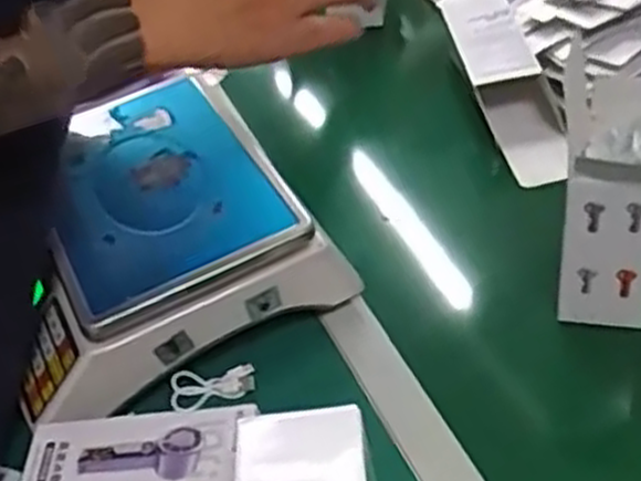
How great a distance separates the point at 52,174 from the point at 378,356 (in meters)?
0.33

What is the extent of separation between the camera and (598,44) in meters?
0.88

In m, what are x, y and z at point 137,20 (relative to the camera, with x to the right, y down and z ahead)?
(-0.106, -0.128, 0.510)

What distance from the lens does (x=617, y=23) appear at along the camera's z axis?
0.87 meters

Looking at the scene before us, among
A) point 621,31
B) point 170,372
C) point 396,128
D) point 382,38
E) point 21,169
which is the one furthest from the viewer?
point 396,128

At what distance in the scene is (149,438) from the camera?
61.5 centimetres

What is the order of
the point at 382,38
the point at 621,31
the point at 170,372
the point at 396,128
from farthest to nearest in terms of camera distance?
the point at 396,128 > the point at 382,38 > the point at 621,31 > the point at 170,372

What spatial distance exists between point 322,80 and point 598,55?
0.55 m

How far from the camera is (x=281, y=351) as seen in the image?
74.6 centimetres

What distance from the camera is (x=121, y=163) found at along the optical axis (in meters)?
0.78

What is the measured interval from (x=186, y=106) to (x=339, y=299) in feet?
0.77

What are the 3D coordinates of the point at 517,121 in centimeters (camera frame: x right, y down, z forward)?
(21.3, -12.9, 93.6)

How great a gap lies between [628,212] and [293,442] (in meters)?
0.31

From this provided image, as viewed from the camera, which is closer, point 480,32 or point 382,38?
point 480,32

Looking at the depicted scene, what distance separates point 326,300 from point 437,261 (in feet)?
3.98

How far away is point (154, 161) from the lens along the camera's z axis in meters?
0.76

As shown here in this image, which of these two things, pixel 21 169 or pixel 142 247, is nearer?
pixel 21 169

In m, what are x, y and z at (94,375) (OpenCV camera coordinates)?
(-0.173, 0.103, 0.669)

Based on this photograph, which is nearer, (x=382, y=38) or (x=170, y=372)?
(x=170, y=372)

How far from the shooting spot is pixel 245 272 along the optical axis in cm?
67.8

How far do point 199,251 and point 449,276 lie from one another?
129.8cm

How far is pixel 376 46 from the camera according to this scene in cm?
133.7

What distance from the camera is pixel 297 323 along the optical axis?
0.75 metres
